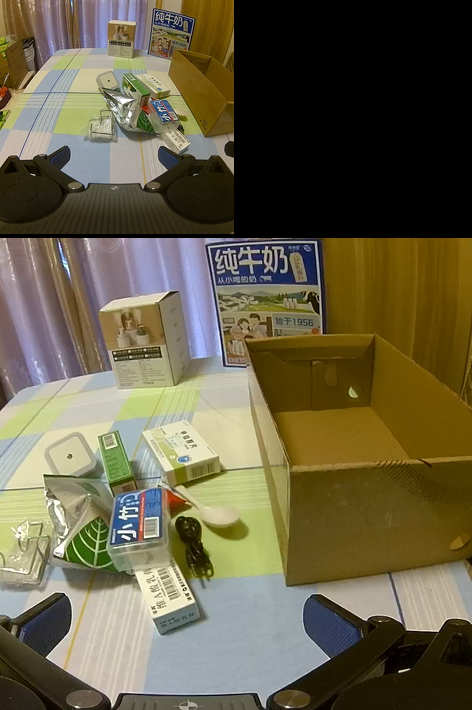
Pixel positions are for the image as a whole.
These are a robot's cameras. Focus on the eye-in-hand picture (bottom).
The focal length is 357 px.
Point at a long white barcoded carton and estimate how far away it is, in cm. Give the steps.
Location: (172, 597)
Edges: (146, 603), (188, 586)
Span in the image = sqrt((188 - 146)**2 + (603 - 586)**2) = 45 px
Physical span ~ 3.9 cm
Depth = focal length * physical span / span in the image = 357 * 3.9 / 45 = 30.9 cm
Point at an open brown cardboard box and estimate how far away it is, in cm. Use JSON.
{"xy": [378, 496], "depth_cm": 23.9}
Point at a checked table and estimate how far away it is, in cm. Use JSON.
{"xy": [103, 639], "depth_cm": 30.4}
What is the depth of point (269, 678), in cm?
25.3
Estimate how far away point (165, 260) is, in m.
1.263
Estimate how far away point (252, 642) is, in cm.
28.1
